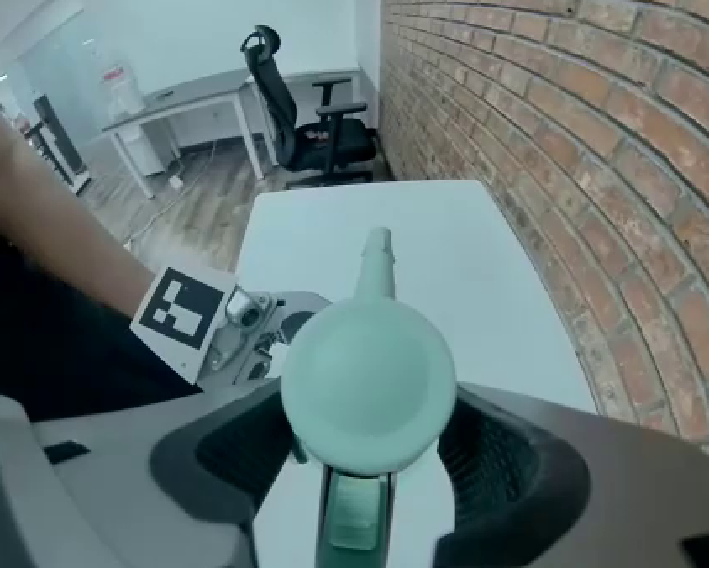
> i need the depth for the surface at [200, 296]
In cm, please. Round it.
Depth: 19 cm.
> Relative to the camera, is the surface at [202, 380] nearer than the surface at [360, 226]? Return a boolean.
true
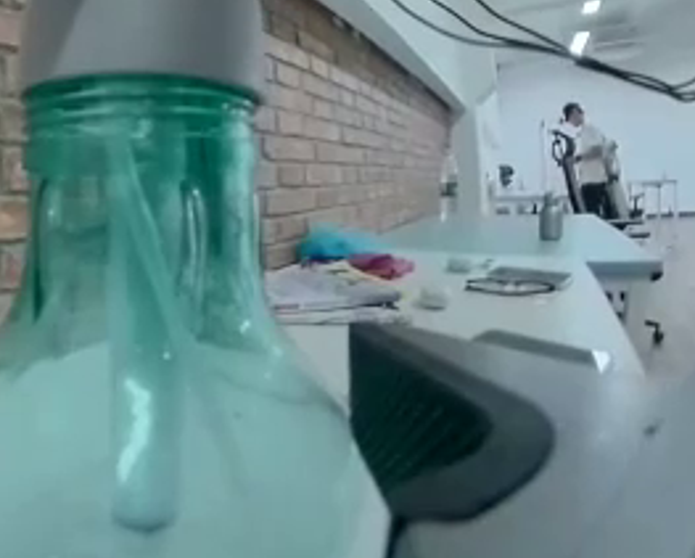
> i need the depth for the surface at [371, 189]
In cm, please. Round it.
Depth: 142 cm.
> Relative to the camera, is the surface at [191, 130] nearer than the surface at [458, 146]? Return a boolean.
true
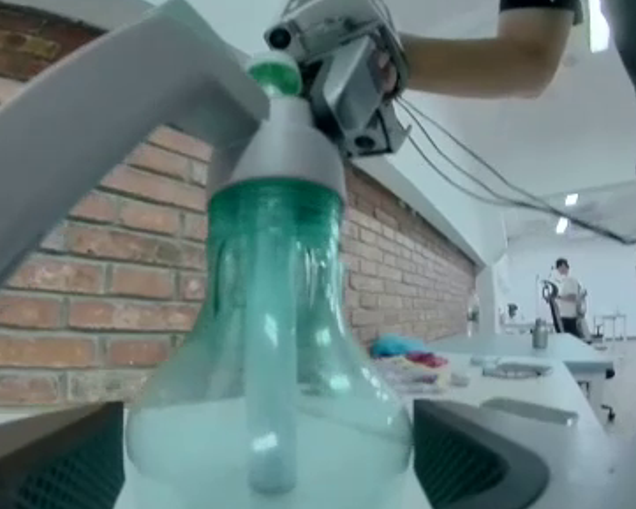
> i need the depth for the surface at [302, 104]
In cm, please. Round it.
Depth: 11 cm.
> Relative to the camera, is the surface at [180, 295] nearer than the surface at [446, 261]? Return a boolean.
true
